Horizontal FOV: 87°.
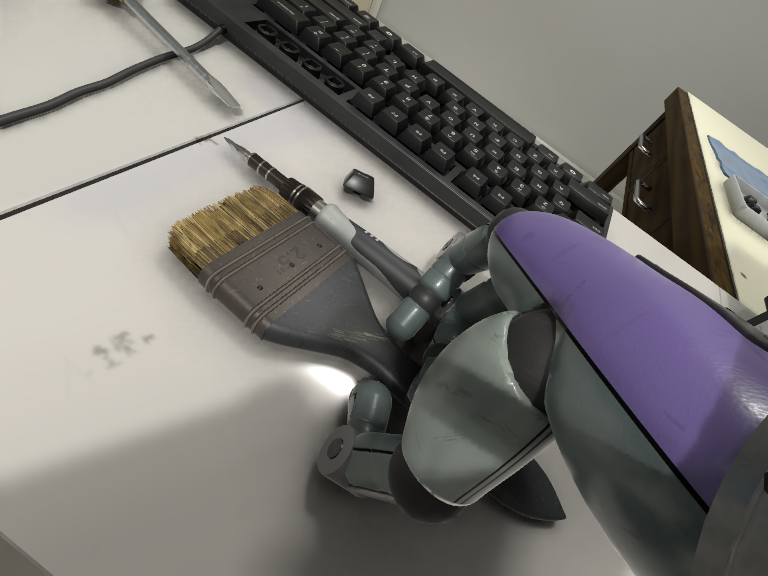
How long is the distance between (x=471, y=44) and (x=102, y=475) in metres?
2.436

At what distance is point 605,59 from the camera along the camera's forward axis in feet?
6.140

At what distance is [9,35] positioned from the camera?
19.3 cm

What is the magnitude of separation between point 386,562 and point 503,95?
240.2 centimetres

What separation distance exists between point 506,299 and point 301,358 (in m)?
0.087

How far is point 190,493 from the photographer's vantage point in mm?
118

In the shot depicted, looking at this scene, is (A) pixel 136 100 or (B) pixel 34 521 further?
(A) pixel 136 100

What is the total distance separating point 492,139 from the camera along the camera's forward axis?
11.27 inches

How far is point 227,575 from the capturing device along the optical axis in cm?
11.1

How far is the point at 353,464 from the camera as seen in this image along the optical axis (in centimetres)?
12.1

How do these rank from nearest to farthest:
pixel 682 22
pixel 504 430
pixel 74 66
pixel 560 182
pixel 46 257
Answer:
pixel 504 430 < pixel 46 257 < pixel 74 66 < pixel 560 182 < pixel 682 22

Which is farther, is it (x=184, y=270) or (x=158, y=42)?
(x=158, y=42)

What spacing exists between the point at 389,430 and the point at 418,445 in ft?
0.211

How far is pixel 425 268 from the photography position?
0.217 m

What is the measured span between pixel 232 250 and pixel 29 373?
0.071 meters

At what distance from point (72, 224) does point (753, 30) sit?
237.1cm

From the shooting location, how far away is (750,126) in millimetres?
1768

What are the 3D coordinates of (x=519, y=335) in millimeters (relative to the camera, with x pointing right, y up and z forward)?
(27, -10, 81)

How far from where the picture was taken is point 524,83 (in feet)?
6.824

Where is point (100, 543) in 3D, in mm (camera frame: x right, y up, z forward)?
(-74, -66, 105)

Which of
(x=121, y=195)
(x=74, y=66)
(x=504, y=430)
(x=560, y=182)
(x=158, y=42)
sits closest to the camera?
(x=504, y=430)

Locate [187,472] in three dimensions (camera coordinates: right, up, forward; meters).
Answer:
(-0.059, -0.055, 0.121)

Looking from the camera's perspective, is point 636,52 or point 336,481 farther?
point 636,52
